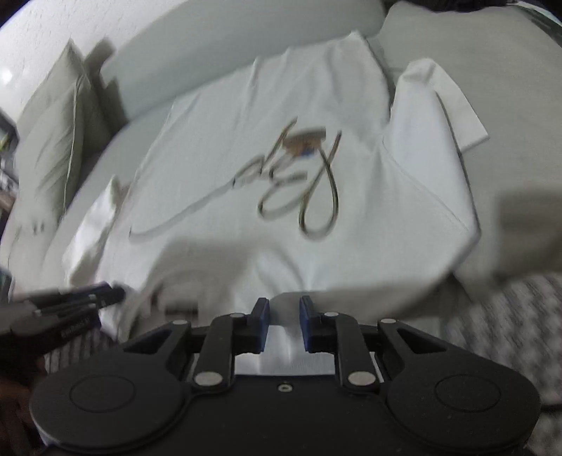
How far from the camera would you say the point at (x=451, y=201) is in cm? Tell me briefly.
Approximately 13.9 centimetres.
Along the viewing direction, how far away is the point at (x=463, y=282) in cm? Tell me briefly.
Depth: 13.3 centimetres.
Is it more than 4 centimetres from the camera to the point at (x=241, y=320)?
yes
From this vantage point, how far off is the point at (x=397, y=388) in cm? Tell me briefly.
Approximately 5.1 centimetres.
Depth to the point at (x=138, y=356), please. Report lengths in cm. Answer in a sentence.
I'd say 5.9 centimetres.
